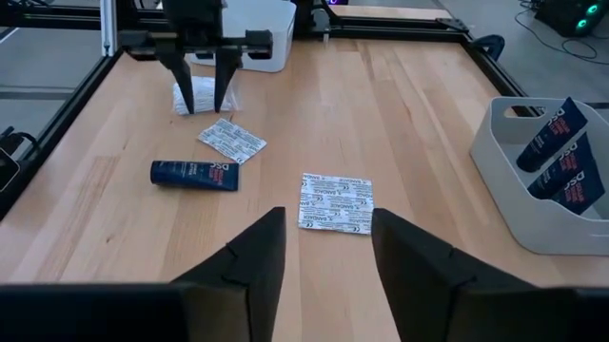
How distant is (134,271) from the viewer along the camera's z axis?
12.15 inches

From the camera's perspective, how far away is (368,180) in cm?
40.6

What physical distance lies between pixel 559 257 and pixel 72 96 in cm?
70.8

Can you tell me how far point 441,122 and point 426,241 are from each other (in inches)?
18.61

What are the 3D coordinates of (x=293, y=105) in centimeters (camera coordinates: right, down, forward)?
(-1.5, -10.4, 50.6)

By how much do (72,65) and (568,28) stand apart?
4107 millimetres

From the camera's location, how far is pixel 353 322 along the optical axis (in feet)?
0.942

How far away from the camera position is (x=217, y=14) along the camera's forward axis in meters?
0.363

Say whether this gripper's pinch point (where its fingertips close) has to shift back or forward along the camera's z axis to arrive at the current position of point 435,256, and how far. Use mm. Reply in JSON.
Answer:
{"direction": "back", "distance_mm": 39}

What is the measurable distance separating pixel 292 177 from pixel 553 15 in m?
3.791

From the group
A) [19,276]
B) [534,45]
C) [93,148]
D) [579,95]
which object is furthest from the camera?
[534,45]

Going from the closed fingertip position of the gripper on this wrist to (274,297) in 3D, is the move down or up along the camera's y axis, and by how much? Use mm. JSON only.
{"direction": "down", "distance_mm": 17}

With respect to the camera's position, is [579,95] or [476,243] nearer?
[476,243]

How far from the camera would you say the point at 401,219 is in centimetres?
9.3

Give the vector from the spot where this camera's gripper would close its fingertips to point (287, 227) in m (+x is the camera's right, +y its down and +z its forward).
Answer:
(-0.028, 0.048, 0.244)

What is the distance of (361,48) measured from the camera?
2.144ft

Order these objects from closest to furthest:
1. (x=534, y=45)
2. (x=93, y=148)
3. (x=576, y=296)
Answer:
(x=576, y=296), (x=93, y=148), (x=534, y=45)

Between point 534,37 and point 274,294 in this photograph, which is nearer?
point 274,294

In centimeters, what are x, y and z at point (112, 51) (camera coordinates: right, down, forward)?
(-36.4, -22.5, 58.6)

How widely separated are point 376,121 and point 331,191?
0.546 feet

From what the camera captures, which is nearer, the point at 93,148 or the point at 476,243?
the point at 476,243

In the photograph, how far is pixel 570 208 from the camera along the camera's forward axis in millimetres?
302

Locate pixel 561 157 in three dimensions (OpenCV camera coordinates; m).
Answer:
(0.294, -0.014, 0.347)

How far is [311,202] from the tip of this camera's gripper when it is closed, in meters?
0.269

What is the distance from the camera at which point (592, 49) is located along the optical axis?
8.930 feet

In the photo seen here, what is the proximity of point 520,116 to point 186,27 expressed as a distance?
472mm

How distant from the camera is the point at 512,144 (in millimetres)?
465
